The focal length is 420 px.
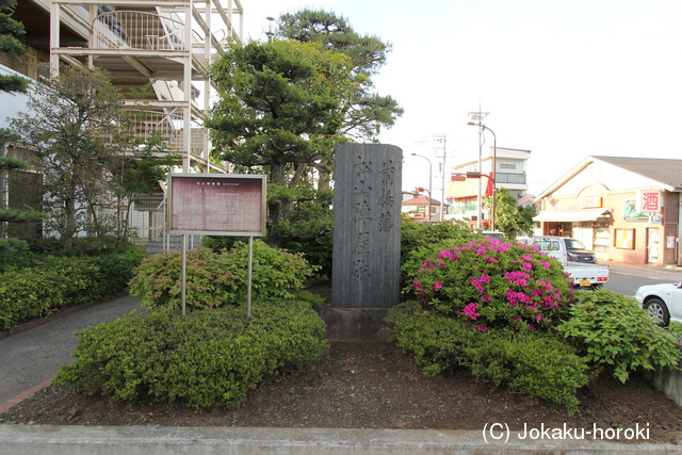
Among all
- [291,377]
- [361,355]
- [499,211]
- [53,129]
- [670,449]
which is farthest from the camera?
[499,211]

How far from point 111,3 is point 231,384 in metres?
14.2

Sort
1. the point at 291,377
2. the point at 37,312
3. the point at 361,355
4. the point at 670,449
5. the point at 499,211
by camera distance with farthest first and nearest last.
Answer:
the point at 499,211 → the point at 37,312 → the point at 361,355 → the point at 291,377 → the point at 670,449

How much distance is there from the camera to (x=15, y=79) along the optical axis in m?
6.91

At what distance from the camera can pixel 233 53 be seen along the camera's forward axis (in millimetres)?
8258

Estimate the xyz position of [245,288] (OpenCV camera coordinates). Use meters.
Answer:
(-1.20, 0.77, 5.29)

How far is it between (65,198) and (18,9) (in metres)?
8.89

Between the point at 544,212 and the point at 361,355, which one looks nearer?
the point at 361,355

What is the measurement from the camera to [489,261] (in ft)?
15.3

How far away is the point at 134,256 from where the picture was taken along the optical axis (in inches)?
363

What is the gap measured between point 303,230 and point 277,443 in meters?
4.79

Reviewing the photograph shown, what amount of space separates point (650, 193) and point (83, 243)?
26.2 m

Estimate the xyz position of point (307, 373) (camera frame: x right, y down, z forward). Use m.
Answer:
(-0.34, 1.47, 4.23)

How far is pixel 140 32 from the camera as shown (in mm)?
16219

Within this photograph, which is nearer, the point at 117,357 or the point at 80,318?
the point at 117,357

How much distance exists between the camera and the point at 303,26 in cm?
1664

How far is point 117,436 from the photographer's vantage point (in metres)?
3.09

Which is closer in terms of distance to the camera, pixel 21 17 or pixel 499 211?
pixel 21 17

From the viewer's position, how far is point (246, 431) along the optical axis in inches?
126

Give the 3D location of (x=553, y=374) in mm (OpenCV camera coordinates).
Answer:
(1702, 1177, 3359)

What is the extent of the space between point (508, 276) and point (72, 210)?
327 inches

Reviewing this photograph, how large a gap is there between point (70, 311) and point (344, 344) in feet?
16.0

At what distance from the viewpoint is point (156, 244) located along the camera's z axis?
47.8 ft
